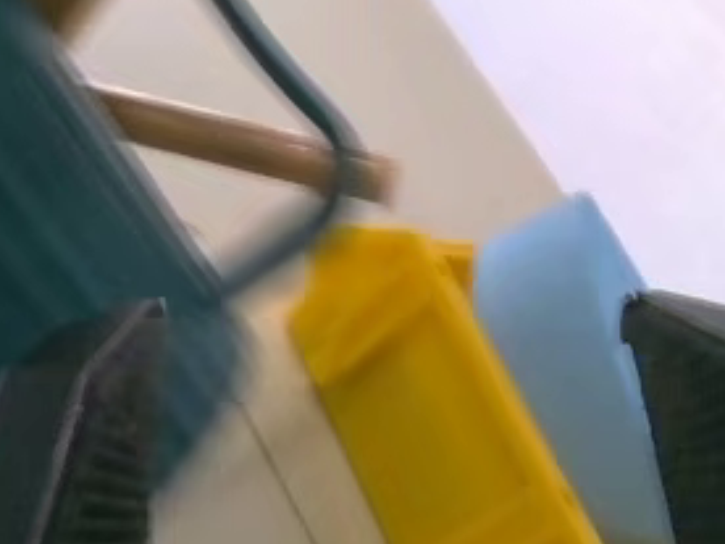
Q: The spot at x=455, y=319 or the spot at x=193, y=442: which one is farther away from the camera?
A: The spot at x=455, y=319
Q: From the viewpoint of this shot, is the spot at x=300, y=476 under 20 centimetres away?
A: Nope
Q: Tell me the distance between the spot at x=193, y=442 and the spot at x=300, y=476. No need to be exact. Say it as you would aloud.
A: Twenty-four centimetres
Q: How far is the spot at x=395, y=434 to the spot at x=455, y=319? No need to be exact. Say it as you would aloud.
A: Five centimetres
